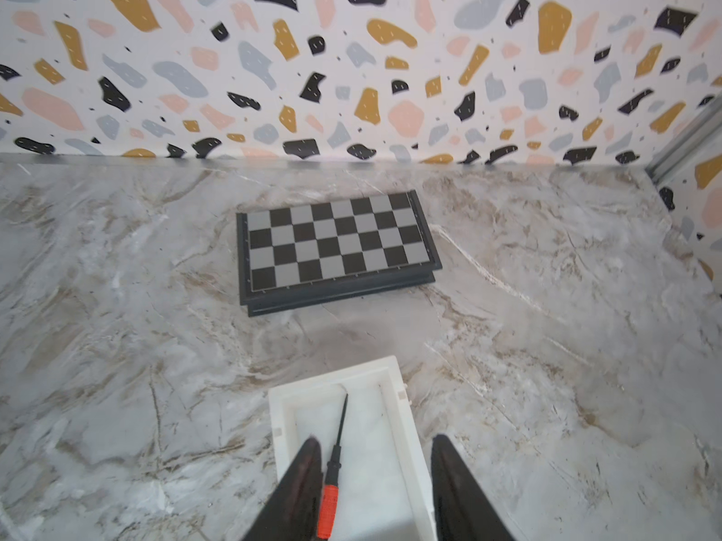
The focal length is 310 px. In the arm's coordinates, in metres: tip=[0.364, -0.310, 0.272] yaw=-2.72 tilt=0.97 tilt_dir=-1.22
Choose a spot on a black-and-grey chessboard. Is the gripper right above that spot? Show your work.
Black-and-grey chessboard: pixel (333, 250)
Going straight down, the gripper lands at: (348, 459)
Offset right in the picture ≈ -0.026 m
Offset up in the picture ≈ 0.216 m
Picture right, in the arm's axes = (cos(yaw), sin(yaw)) = (cos(-2.72), sin(-2.72)) = (-0.912, -0.409)
Picture up, in the arm's axes = (-sin(yaw), cos(yaw)) = (0.409, -0.912)
Move = offset right · picture right + offset up · picture up = -0.026 · (-0.912, -0.409) + 0.216 · (0.409, -0.912) = (0.112, -0.186) m
Target = tip + move = (0.364, -0.310) + (0.112, -0.186) = (0.476, -0.496) m
Length of the move = √(0.112² + (-0.186)²) = 0.217 m
Lined up (within 0.02 m)? 0.217 ≥ 0.02, so no
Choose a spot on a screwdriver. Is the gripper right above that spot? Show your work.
Screwdriver: pixel (331, 483)
Going straight down, the gripper lands at: (348, 459)
Offset right in the picture ≈ -0.016 m
Offset up in the picture ≈ -0.018 m
Picture right, in the arm's axes = (cos(yaw), sin(yaw)) = (cos(-2.72), sin(-2.72)) = (-0.912, -0.409)
Picture up, in the arm's axes = (-sin(yaw), cos(yaw)) = (0.409, -0.912)
Move = offset right · picture right + offset up · picture up = -0.016 · (-0.912, -0.409) + (-0.018) · (0.409, -0.912) = (0.007, 0.023) m
Target = tip + move = (0.364, -0.310) + (0.007, 0.023) = (0.371, -0.287) m
Length of the move = √(0.007² + 0.023²) = 0.024 m
Lined up (within 0.02 m)? 0.024 ≥ 0.02, so no
